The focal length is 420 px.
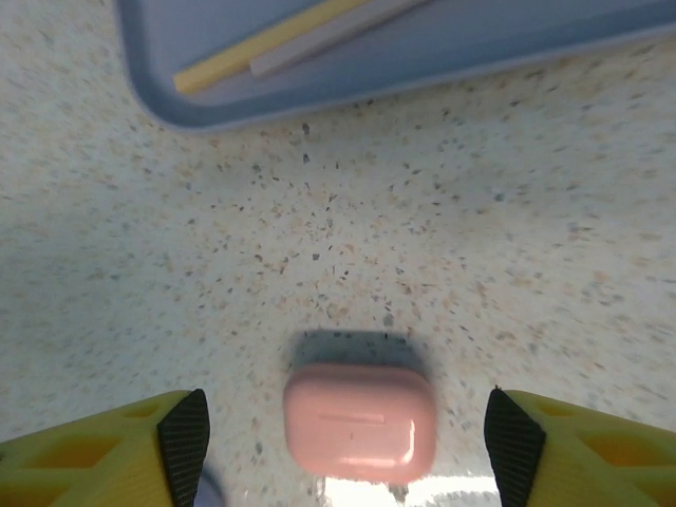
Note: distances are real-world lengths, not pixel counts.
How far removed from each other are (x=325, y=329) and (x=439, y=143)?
0.087m

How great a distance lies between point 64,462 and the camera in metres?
0.069

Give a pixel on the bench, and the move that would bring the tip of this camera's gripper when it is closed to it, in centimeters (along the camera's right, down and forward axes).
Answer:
[507,265], offset (6.1, -3.2, 6.0)

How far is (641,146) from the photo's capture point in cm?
13.8

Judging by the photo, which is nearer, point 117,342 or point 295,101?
point 295,101

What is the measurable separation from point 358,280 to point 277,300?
3.7 centimetres

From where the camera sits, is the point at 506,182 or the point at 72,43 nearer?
the point at 506,182

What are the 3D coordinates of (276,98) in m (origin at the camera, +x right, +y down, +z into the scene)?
(-0.025, -0.063, 0.164)

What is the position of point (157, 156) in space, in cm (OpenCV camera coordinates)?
(-8.2, -4.6, 18.6)

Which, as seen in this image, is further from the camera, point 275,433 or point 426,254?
point 275,433

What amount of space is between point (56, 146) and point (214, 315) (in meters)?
0.116

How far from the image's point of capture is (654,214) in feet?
0.456

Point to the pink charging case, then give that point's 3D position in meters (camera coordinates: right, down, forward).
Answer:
(359, 421), at (0.007, 0.060, 0.151)

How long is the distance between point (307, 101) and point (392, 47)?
37 millimetres

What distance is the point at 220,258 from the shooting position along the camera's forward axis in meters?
0.183

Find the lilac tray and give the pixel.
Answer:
(475, 54)

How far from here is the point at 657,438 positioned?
6.6 centimetres

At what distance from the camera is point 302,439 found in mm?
158

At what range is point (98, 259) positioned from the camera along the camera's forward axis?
0.200 m

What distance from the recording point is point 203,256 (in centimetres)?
18.5
